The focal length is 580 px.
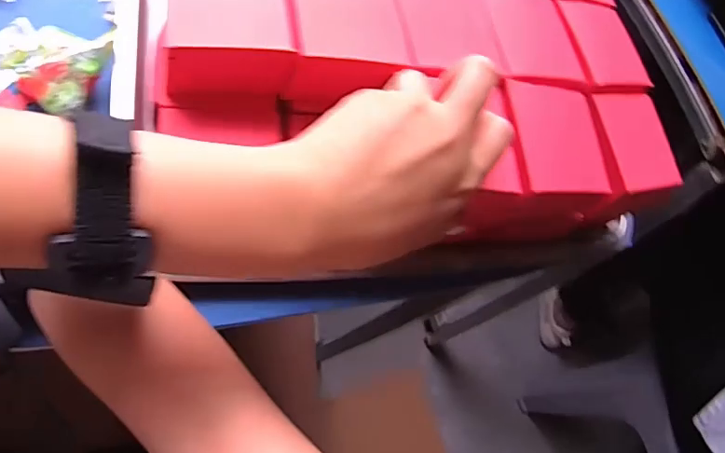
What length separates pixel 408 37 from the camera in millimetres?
316

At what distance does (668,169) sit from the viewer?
0.37 metres

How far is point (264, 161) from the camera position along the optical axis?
20.5cm

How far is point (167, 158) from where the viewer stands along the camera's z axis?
0.604ft

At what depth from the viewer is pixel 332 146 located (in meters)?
0.22

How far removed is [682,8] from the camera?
644 mm

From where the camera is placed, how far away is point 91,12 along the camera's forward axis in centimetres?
35.6

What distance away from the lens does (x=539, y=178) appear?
318mm

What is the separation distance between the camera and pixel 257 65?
0.29 metres
